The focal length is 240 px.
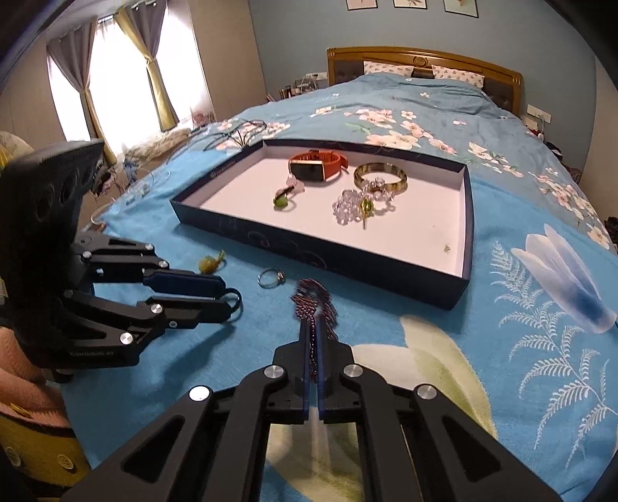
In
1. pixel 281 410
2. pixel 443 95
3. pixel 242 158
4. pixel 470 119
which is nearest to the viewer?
pixel 281 410

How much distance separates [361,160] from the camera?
27.8 cm

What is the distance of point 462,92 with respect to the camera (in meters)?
1.05

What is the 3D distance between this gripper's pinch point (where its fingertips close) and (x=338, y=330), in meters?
0.02

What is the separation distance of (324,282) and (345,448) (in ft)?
0.36

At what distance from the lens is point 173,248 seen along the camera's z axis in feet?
0.73

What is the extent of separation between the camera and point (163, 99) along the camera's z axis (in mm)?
1600

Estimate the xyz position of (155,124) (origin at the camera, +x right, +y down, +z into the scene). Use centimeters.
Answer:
(-163.5, -151.5, 176.5)

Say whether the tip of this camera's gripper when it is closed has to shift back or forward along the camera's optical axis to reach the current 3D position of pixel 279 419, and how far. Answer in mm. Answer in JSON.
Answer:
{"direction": "back", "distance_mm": 61}

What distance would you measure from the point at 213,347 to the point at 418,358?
130mm

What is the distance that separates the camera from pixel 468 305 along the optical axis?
137 mm

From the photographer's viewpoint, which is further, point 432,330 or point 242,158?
point 242,158

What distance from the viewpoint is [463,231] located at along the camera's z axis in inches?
6.58

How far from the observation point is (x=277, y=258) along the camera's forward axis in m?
0.19

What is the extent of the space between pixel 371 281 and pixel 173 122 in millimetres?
2703

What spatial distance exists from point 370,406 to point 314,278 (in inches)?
4.60

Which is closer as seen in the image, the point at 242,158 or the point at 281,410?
the point at 281,410

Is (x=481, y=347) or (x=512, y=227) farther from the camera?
(x=512, y=227)

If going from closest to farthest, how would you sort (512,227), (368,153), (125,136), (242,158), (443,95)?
(512,227)
(368,153)
(242,158)
(443,95)
(125,136)

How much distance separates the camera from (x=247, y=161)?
32.1cm

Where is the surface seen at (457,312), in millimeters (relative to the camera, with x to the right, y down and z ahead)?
(98, 30, 135)

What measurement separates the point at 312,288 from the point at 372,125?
0.56 meters

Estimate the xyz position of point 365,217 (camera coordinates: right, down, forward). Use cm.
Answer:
(5.1, -4.6, 20.9)

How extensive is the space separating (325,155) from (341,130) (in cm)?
29.9

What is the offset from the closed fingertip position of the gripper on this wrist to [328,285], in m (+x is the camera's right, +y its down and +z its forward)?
(0.012, -0.024, 0.037)

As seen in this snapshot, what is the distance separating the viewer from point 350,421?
67 millimetres

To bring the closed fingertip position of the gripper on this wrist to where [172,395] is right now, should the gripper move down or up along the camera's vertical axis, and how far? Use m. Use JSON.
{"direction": "down", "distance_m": 0.047}
